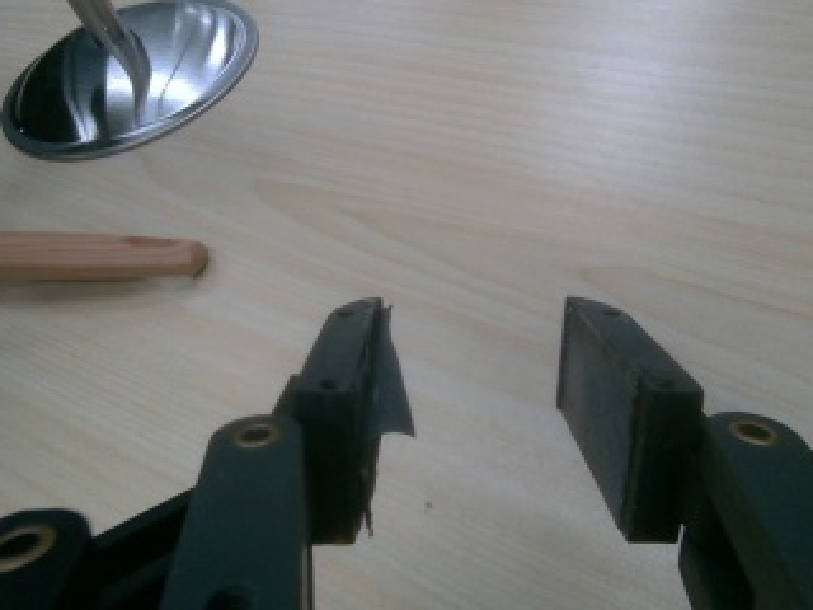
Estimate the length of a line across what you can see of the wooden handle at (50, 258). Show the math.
Real size ≈ 1.7 cm
Edges: (50, 278), (51, 235)
Size in the image = √((51 − 50)² + (278 − 235)²) = 43 px
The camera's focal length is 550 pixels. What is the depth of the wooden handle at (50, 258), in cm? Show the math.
Depth = focal length × real size ÷ size in the image = 550 × 1.7 ÷ 43 = 21.7 cm
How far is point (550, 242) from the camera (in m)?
0.205
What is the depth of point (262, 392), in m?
0.190
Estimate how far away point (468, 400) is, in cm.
17.7
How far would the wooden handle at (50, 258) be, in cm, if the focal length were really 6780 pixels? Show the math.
Depth = focal length × real size ÷ size in the image = 6780 × 1.7 ÷ 43 = 268.0 cm
